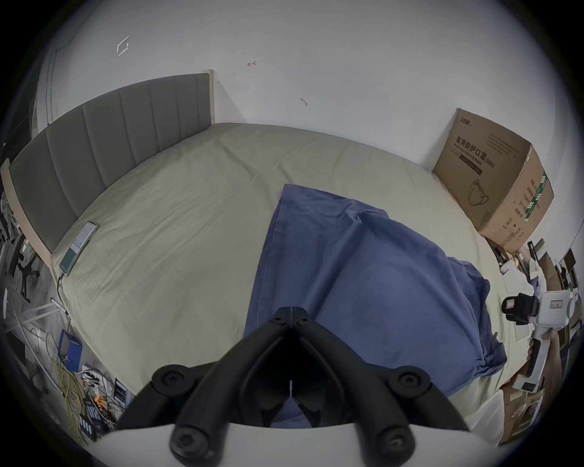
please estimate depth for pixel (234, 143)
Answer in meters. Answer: 0.630m.
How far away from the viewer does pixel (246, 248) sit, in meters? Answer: 0.285m.
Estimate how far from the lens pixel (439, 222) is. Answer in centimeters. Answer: 43.2cm.
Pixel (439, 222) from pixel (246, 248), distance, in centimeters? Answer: 57.9cm.
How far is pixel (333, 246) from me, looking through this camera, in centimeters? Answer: 30.4cm.
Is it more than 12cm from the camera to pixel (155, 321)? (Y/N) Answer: Y.
